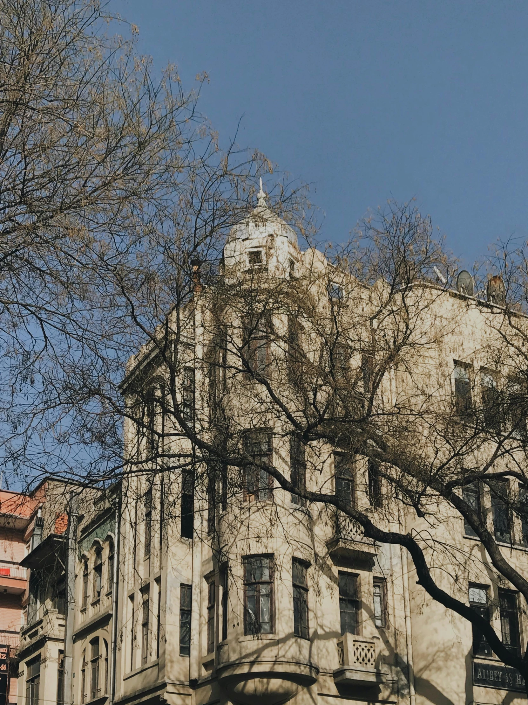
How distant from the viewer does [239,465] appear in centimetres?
1412

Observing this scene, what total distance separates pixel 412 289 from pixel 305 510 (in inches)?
327

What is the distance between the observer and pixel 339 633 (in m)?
24.2

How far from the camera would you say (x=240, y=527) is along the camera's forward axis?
72.8ft

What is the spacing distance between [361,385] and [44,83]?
8241mm

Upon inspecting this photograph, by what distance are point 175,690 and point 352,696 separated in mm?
4390

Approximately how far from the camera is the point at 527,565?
86.1 feet

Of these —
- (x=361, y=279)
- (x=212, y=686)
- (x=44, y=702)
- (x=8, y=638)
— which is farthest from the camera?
(x=8, y=638)

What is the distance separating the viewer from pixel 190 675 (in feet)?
80.9

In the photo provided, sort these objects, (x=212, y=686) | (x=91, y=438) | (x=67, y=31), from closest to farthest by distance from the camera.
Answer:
(x=67, y=31), (x=91, y=438), (x=212, y=686)

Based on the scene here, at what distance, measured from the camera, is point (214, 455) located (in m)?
14.3

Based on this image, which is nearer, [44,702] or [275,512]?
[275,512]

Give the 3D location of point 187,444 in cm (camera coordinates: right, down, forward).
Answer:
(-207, 247, 2633)

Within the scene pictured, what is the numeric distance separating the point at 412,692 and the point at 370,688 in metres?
1.15

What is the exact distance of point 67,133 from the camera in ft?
34.8

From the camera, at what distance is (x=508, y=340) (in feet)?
59.2

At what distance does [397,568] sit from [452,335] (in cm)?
627

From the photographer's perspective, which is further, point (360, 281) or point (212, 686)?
point (212, 686)

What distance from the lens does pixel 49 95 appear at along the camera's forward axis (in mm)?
10258

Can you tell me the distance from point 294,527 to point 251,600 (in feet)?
6.85

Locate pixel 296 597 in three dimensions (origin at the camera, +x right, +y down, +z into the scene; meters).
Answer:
(0.80, 5.99, 23.91)

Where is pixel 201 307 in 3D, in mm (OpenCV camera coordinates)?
(-913, -665, 14375)

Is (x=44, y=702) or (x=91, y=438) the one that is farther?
(x=44, y=702)
